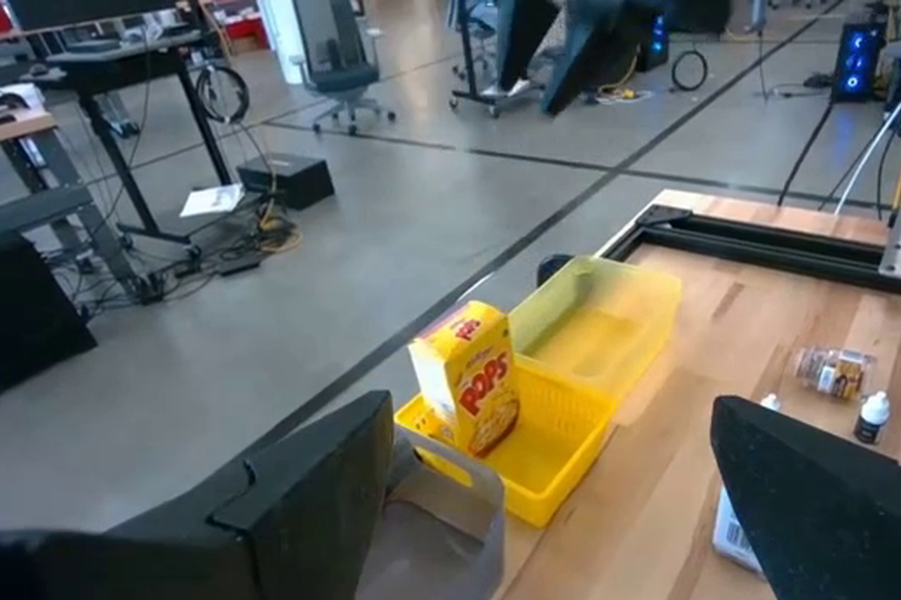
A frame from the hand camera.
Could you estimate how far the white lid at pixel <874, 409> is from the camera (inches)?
~17.4 in
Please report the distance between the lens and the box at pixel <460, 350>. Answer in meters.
~0.421 m
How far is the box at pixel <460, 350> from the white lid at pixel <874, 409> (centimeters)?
~32.9 cm
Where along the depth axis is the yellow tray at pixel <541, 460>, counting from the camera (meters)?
~0.479 m
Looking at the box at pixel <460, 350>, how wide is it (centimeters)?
~7.8 cm
